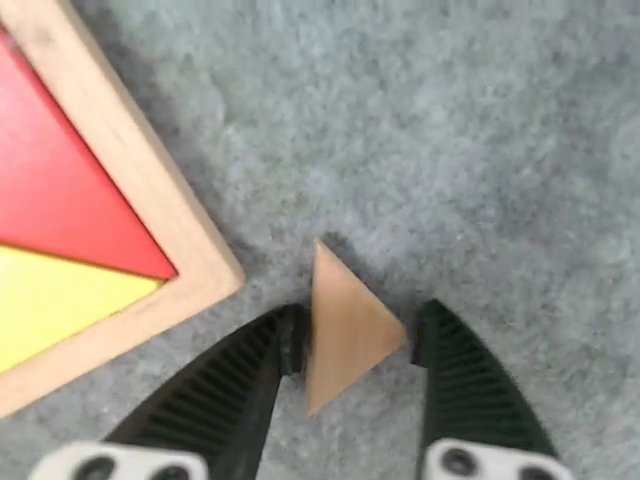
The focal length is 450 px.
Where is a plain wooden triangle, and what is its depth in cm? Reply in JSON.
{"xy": [345, 331], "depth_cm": 11.1}
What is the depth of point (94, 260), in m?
0.093
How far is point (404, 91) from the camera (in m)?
0.099
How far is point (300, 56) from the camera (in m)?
0.094
